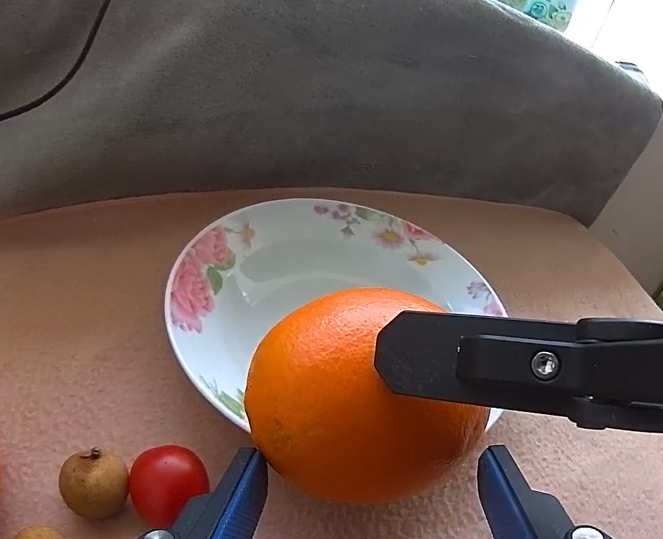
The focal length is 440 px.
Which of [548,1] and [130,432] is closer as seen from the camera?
[130,432]

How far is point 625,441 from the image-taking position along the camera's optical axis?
0.207 m

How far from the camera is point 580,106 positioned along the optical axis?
1.075ft

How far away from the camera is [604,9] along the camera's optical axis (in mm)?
1024

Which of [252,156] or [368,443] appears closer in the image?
[368,443]

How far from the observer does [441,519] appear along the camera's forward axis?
6.26 inches

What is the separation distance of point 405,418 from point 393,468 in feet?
0.045

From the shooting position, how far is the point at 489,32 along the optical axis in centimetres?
26.6

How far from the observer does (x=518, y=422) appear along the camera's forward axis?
0.209m

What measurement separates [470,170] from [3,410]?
36.9 cm

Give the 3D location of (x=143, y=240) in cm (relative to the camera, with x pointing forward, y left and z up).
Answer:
(25.5, 11.8, 2.1)

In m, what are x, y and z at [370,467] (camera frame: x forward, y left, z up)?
(0.097, -0.009, -0.048)

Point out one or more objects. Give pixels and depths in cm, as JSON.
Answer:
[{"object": "red tomato", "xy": [168, 484], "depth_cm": 13.1}, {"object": "bowl", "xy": [269, 268], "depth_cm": 24.7}, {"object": "grey blanket", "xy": [241, 85], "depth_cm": 23.7}]

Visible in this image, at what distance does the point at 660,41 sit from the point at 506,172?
1514 mm

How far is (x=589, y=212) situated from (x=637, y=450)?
313 mm

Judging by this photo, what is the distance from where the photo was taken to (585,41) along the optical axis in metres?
1.103

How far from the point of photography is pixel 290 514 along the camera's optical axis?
152 mm
